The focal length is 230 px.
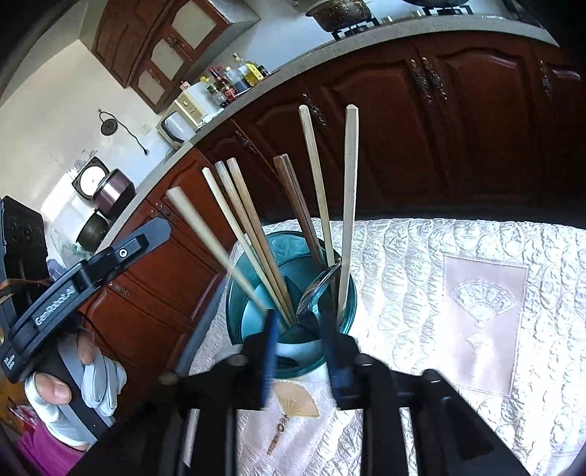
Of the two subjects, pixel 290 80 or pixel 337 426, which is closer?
pixel 337 426

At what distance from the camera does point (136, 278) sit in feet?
3.123

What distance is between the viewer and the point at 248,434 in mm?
234

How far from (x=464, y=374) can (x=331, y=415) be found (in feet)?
0.486

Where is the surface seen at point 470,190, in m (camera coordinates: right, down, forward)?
(0.700, -0.279, 0.679)

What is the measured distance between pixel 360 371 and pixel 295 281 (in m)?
0.144

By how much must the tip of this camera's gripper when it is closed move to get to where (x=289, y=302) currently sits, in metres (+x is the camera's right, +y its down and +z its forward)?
(-0.007, 0.004, 0.086)

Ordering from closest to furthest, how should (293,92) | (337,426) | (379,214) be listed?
(337,426)
(293,92)
(379,214)

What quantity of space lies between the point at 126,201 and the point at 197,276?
0.605m

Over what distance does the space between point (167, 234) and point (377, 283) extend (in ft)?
0.757

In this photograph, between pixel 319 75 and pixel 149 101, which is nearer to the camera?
pixel 319 75

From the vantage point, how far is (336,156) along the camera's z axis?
863mm

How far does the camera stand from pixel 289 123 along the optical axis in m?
0.797

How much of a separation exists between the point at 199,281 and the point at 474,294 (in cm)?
131.0

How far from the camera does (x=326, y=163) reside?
0.921 m

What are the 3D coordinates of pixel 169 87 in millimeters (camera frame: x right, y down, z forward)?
(-876, -1200, 1046)

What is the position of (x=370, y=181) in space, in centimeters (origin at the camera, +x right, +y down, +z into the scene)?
(32.7, -34.3, 91.6)

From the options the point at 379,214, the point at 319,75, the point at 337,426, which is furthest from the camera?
the point at 379,214

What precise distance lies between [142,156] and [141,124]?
0.289m

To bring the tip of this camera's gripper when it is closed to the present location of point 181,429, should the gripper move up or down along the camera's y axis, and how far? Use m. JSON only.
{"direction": "down", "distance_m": 0.021}

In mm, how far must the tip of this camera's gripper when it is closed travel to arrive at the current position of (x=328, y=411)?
154

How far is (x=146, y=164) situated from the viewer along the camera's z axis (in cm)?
135.1

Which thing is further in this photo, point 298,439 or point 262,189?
point 262,189

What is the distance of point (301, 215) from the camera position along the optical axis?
0.157 metres

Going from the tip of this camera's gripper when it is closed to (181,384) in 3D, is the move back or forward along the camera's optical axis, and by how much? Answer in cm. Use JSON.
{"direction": "back", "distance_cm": 6.1}

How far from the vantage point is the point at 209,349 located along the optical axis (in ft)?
1.181

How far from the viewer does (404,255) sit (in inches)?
9.45
